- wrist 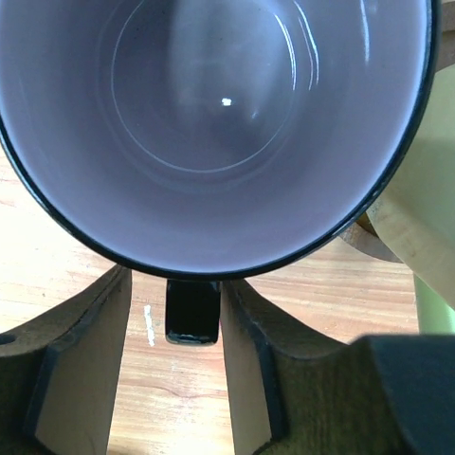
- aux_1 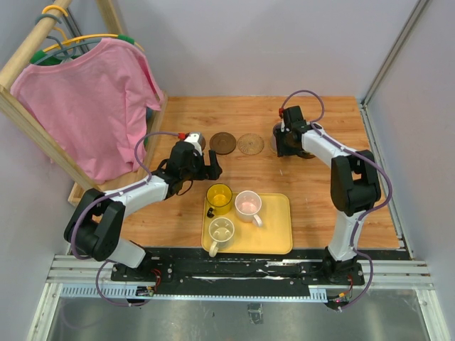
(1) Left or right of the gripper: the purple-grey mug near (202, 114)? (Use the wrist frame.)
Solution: Right.
